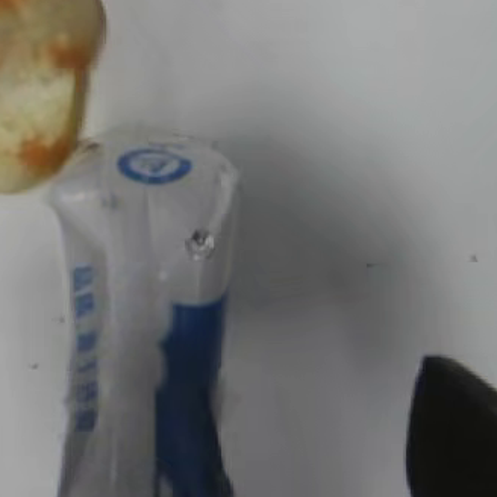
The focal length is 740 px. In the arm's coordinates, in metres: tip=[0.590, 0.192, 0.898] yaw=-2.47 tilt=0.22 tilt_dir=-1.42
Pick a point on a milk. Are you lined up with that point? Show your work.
Milk: pixel (150, 359)
Where the gripper would land: (181, 385)
Offset right in the picture ≈ -0.005 m
Offset up in the picture ≈ 0.004 m
Picture right, in the arm's axes = (cos(yaw), sin(yaw)) = (cos(-2.47), sin(-2.47)) = (-0.783, -0.622)
Picture up, in the arm's axes = (-sin(yaw), cos(yaw)) = (0.622, -0.783)
Move = offset right × picture right + offset up × picture up = -0.005 × (-0.783, -0.622) + 0.004 × (0.622, -0.783) = (0.006, 0.000) m
Goal = tip + move = (0.590, 0.192) + (0.006, 0.000) = (0.596, 0.192) m
Distance to move = √(0.006² + 0.000²) = 0.006 m
Lined up (within 0.02 m)? 0.006 < 0.02, so yes
